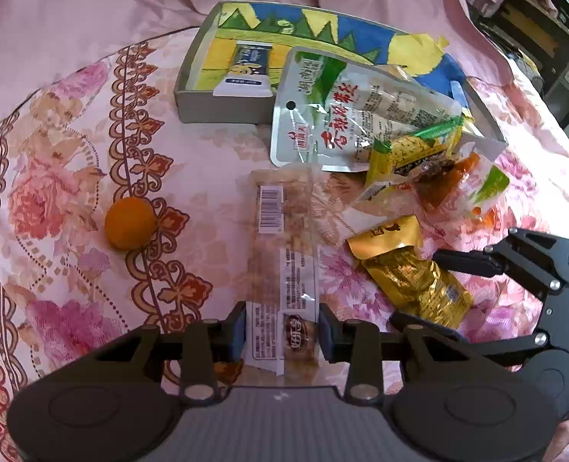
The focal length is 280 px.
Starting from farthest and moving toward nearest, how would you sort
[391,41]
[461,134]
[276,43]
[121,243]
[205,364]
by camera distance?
1. [391,41]
2. [276,43]
3. [461,134]
4. [121,243]
5. [205,364]

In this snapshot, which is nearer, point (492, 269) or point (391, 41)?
point (492, 269)

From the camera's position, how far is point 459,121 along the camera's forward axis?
0.651ft

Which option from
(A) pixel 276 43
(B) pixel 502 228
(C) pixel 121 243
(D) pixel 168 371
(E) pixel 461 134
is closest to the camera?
(D) pixel 168 371

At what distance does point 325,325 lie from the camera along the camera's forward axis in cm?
11.8

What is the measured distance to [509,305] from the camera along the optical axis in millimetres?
194

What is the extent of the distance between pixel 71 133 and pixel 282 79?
0.198m

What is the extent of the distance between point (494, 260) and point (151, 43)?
0.430 meters

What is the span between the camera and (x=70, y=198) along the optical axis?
6.64 inches

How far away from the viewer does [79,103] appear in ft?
0.695

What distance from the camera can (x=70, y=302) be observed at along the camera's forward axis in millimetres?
139

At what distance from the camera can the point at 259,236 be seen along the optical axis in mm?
155

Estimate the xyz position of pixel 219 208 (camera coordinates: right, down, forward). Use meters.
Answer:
(-0.045, -0.016, 0.194)

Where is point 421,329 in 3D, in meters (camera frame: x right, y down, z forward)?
(0.050, 0.035, 0.089)

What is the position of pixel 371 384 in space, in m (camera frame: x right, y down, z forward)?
(0.022, 0.038, 0.060)

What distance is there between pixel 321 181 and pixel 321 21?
303 millimetres

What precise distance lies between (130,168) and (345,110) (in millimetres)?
176

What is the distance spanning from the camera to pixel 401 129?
0.219m

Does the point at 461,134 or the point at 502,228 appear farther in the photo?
the point at 502,228

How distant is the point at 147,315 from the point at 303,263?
0.099 metres

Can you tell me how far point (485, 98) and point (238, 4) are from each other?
417 millimetres

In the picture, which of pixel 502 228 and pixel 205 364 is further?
pixel 502 228

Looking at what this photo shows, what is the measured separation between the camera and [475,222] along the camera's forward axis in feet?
0.750
